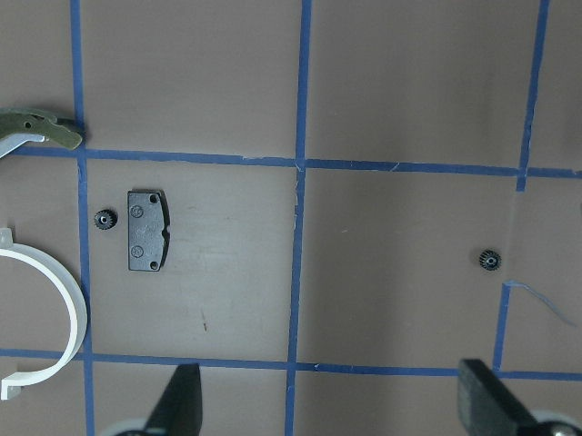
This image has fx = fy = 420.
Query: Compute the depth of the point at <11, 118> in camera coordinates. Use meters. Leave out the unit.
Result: 0.436
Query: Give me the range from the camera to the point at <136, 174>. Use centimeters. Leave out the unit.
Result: 46.3
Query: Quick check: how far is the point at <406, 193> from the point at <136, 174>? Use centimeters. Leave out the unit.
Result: 29.7
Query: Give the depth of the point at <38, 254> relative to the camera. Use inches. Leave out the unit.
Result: 18.4
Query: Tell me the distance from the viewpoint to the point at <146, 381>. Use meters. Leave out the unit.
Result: 0.503
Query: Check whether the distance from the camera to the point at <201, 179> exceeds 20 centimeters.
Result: Yes
